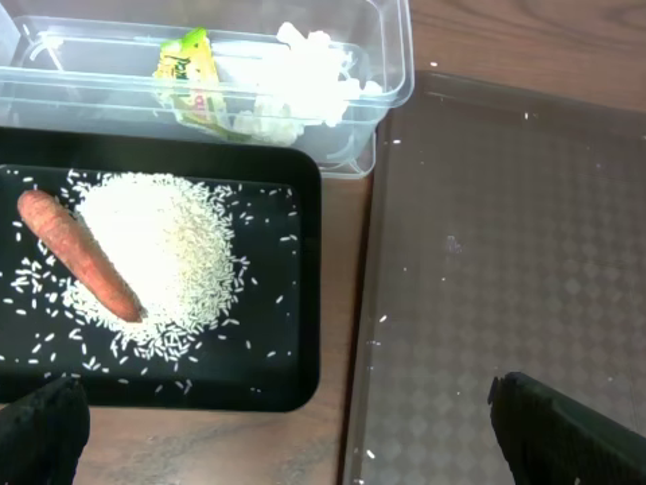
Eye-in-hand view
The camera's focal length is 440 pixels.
Checking alignment with the orange carrot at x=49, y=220: does the arm go left or right?
Left.
How far forward must the end effector still travel before its fingertips draw level with the orange carrot? (in cm) No need to be exact.
Roughly 21 centimeters.
